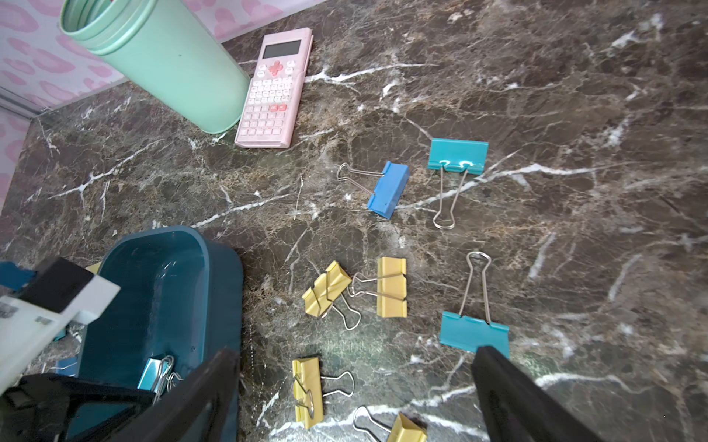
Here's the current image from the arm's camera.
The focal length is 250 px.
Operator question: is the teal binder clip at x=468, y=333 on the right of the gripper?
Yes
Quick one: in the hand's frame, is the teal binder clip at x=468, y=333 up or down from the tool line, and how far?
Down: 8.0 centimeters
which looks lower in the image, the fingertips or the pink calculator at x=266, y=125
The fingertips
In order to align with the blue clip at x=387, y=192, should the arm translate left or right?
Right
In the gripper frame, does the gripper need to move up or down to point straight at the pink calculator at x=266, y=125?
Up
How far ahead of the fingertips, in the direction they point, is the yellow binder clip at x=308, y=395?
7.4 centimeters
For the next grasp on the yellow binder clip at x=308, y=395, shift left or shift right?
Left
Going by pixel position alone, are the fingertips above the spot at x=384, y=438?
Yes
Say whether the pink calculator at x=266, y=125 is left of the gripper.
Yes
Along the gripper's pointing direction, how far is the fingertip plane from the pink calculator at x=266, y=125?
27.3 centimeters
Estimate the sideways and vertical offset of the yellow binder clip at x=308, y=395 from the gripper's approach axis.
Left: 4.1 centimeters, down: 14.6 centimeters
